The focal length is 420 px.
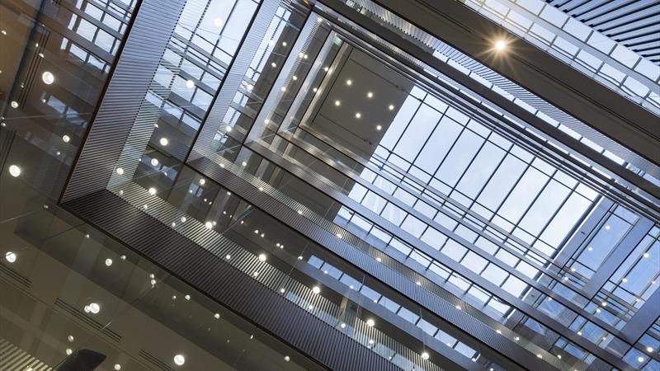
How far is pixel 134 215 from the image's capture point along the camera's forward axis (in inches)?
280

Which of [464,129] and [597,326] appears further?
[464,129]

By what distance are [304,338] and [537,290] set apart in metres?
10.3

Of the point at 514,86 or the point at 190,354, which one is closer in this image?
the point at 190,354

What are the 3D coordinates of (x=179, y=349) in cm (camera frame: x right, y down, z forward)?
(-194, 212, 547)

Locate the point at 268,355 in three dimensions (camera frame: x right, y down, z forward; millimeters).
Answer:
(-882, 2444, 6090)

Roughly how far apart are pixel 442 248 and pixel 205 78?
8.83 m

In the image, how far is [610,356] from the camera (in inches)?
455

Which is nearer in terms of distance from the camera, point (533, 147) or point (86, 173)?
point (86, 173)

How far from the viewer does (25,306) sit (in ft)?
15.2

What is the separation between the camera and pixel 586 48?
7.11 metres

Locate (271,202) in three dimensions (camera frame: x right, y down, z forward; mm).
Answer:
(-1401, 407, 10227)

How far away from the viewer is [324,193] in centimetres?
1215

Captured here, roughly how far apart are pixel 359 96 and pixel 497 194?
776 centimetres

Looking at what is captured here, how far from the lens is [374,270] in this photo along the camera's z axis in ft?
31.9

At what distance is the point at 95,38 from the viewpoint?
6.16 meters

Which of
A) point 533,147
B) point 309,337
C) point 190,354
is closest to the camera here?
point 190,354

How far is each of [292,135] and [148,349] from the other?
34.1 ft

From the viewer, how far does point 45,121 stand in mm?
6016

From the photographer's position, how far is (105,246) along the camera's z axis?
20.4 ft

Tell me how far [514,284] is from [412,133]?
8.35m

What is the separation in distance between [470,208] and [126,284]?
643 inches

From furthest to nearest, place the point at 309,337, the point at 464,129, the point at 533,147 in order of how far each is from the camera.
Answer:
the point at 464,129
the point at 533,147
the point at 309,337
